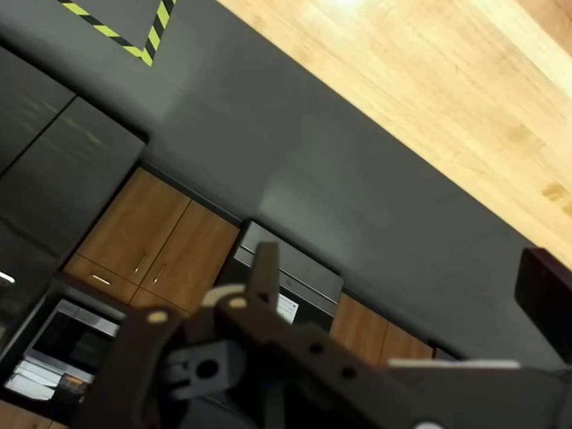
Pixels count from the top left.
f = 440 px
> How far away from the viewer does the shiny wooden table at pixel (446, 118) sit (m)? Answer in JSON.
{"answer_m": 0.488}
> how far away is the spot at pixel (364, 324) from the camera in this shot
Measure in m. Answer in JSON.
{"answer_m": 2.772}
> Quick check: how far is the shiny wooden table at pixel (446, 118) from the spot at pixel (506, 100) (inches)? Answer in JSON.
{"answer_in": 2.6}
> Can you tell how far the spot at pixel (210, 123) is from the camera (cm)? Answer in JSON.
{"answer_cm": 205.4}
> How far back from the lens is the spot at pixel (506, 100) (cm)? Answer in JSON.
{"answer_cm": 44.5}
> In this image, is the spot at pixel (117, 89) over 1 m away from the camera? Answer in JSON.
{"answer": true}
